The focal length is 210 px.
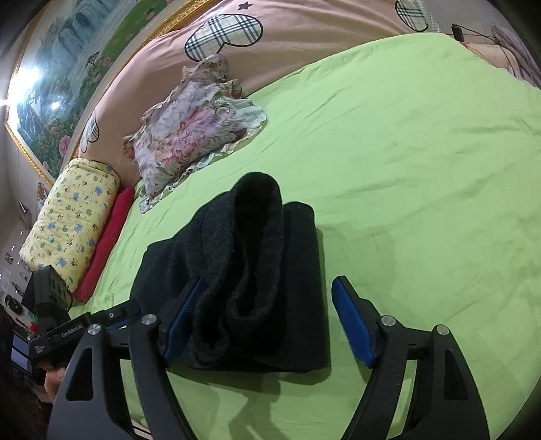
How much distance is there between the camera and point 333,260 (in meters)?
0.150

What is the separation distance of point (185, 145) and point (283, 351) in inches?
19.09

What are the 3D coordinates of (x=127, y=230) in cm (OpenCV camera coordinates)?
(-45.8, 2.4, 56.5)

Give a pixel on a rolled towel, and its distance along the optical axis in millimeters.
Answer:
[104, 244], 546 millimeters

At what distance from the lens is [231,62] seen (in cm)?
41.6

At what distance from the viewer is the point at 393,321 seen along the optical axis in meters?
0.069

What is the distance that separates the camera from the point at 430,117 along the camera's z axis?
171 mm

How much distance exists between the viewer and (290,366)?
0.098 m

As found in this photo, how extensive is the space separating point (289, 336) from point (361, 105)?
320 millimetres

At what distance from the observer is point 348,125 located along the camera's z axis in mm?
251

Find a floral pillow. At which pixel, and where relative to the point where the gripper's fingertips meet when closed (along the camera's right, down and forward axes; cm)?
(192,128), offset (-18.3, -26.2, 31.1)

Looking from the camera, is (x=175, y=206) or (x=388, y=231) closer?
(x=388, y=231)

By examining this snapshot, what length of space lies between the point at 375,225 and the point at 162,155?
0.531 meters

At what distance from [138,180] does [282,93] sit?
0.611 metres

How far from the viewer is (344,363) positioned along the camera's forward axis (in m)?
0.101

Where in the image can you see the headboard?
(304, 40)

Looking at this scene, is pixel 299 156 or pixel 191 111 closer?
pixel 299 156

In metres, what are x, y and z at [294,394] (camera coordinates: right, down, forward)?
(0.017, 0.115, 0.105)

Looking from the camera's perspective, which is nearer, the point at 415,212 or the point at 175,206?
the point at 415,212

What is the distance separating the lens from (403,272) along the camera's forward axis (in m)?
0.112

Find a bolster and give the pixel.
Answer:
(70, 220)
